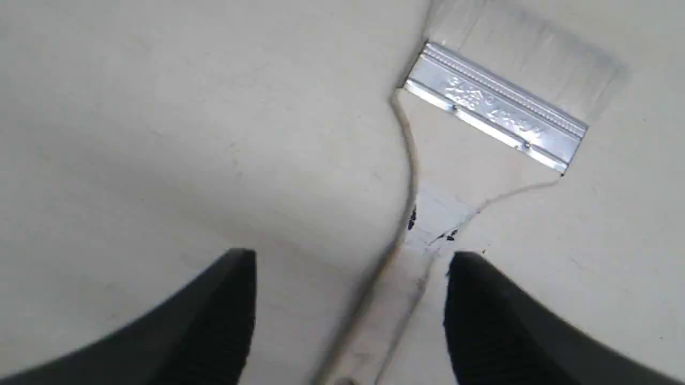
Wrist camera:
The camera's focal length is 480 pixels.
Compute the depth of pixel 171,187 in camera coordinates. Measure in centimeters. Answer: 23.9 centimeters
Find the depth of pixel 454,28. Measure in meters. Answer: 0.245 meters
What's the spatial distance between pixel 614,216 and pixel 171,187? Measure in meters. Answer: 0.227 meters
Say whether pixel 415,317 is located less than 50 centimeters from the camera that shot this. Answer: yes
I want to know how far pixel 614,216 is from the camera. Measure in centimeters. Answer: 25.0 centimeters
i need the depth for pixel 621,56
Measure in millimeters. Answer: 251 millimeters
